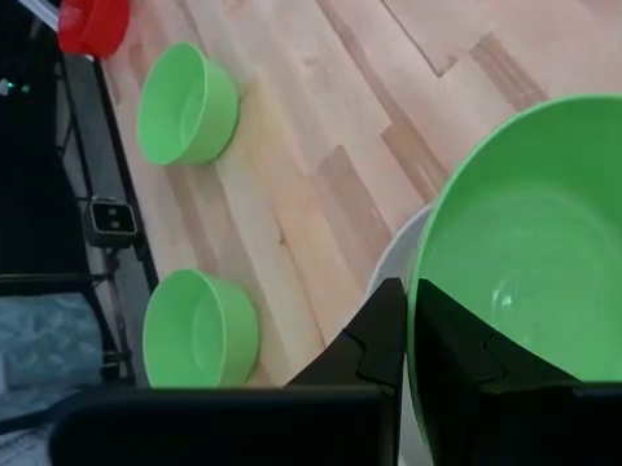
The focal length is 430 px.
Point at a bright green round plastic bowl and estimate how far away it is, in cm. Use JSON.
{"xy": [170, 111], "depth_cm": 44.8}
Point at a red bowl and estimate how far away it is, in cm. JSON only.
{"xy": [97, 40], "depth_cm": 55.7}
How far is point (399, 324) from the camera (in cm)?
7.9
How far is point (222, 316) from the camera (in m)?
0.323
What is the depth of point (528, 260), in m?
0.142
